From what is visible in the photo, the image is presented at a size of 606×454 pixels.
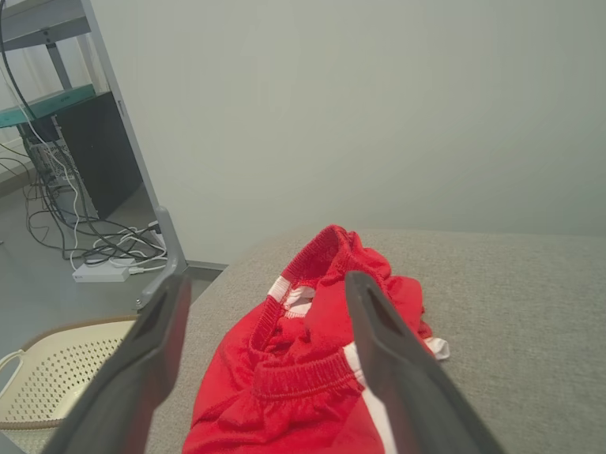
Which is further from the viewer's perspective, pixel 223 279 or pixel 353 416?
pixel 223 279

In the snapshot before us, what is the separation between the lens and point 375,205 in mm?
736

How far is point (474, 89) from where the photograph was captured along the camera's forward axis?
1.937 ft

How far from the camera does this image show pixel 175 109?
79.8 cm

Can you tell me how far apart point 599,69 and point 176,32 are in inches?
25.99

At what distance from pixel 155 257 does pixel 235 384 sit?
1.062 metres

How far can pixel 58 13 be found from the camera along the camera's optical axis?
0.816 metres

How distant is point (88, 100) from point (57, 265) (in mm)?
705

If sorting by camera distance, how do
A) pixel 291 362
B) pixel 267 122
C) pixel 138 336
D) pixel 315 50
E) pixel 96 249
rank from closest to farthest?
pixel 138 336, pixel 291 362, pixel 315 50, pixel 267 122, pixel 96 249

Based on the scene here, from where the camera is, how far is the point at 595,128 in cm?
55.9

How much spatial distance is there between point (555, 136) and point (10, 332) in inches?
51.02

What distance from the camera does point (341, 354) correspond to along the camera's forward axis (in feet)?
0.642

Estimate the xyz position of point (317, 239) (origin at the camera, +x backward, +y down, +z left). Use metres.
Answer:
(-0.305, 0.010, -0.011)

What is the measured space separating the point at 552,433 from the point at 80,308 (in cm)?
114.6

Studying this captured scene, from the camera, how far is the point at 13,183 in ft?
5.925

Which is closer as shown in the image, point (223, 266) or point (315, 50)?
point (315, 50)

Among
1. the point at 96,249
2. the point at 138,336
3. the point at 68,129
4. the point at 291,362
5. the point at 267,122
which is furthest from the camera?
the point at 68,129

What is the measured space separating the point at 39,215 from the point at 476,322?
195.5 cm

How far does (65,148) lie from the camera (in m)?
1.414

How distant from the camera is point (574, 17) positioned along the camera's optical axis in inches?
20.18

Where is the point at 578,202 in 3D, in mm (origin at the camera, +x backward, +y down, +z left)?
(-610, -36, -416)

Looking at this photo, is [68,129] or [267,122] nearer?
[267,122]

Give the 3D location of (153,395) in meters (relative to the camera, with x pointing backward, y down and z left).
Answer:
(-0.073, 0.034, 0.030)
